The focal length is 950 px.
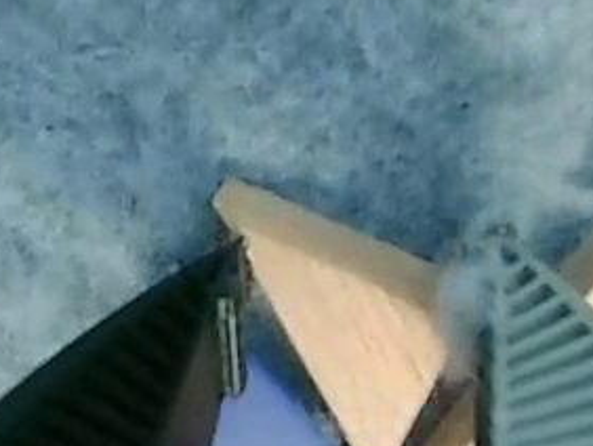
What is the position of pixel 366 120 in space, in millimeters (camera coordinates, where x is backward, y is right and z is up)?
(-119, 9, 13)

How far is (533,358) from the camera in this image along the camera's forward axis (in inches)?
4.01

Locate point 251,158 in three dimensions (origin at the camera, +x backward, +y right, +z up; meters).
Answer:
(-0.121, -0.006, 0.008)

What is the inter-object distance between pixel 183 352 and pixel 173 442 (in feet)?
0.03

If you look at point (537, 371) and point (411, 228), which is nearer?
point (537, 371)

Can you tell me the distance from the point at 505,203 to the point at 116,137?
5.1 centimetres

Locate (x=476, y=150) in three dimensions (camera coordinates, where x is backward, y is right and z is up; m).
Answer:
(-0.121, 0.023, 0.009)

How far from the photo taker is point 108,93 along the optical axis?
0.12m

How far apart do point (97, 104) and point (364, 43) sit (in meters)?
0.03

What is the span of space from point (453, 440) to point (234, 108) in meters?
0.06

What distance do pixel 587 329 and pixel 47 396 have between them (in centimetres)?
5.8

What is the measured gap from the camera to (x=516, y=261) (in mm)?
114

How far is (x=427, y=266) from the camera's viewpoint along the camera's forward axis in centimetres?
12.2

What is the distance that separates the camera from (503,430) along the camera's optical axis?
93 millimetres

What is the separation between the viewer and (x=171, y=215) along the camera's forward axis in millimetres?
124

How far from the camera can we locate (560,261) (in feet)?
0.42

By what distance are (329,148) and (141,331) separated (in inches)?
1.29

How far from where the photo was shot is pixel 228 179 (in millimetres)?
122

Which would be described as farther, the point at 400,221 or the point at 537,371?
the point at 400,221

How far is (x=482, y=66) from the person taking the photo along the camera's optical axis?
0.380 feet
